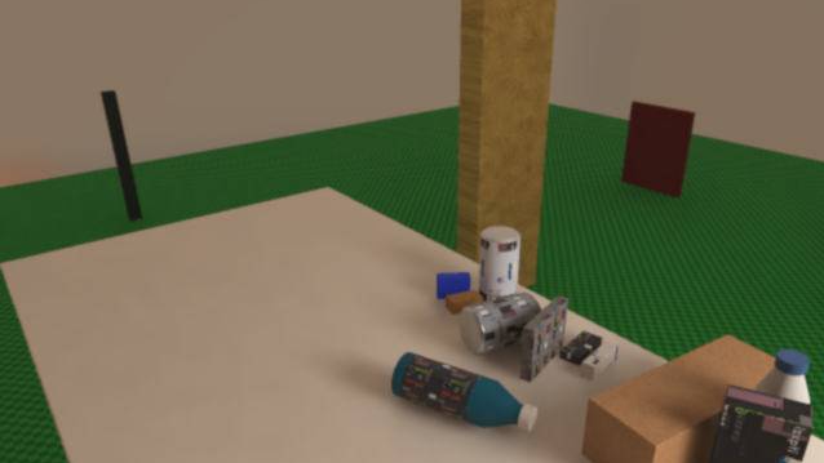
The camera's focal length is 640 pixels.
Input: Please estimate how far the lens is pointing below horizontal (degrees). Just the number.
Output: 23
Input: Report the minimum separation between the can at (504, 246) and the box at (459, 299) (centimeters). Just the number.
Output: 1.2
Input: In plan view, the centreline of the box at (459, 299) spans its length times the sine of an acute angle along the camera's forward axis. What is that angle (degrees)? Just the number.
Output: 23
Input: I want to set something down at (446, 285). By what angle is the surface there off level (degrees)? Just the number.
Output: 90
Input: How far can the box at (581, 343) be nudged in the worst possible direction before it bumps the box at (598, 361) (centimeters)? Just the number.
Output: 1.4
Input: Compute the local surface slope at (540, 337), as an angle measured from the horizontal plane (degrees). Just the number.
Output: 90
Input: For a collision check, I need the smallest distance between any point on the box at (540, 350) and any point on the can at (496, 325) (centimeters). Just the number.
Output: 1.1
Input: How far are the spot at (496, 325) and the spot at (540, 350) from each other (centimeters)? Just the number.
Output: 7.2
